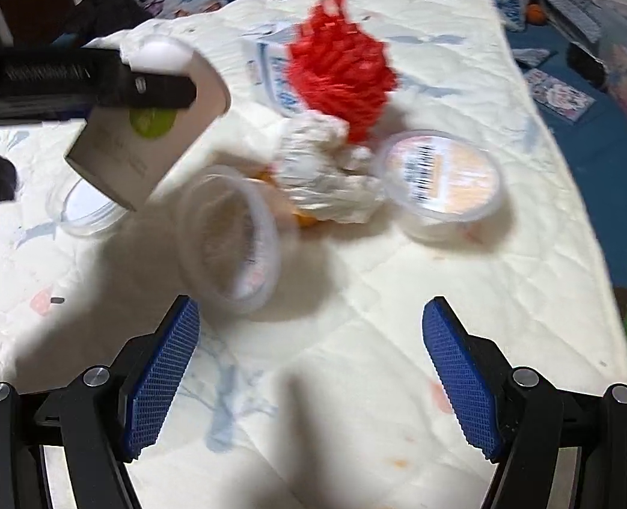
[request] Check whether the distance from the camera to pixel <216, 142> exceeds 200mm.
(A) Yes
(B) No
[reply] A
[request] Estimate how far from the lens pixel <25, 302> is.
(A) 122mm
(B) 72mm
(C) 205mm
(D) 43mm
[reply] C
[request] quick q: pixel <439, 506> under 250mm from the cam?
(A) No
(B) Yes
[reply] B
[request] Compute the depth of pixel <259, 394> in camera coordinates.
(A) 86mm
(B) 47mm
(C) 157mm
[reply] C
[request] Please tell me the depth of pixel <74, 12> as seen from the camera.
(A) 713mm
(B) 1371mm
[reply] B
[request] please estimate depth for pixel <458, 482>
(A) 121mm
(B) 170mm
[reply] A
